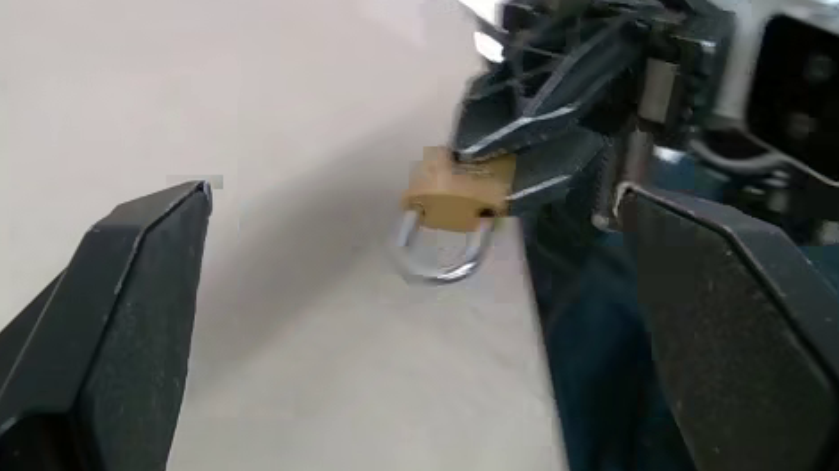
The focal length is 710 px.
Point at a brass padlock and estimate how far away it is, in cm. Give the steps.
Pixel: (456, 197)
Opposite edges: (402, 207), (494, 223)
Size in pixels = √((494 − 402)² + (223 − 207)²) = 93 px
Actual size ≈ 2.2 cm
Depth = focal length × actual size ÷ size in pixels = 710 × 2.2 ÷ 93 = 16.8 cm
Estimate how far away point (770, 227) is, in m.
0.079
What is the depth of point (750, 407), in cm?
7.2
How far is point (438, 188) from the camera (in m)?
0.162
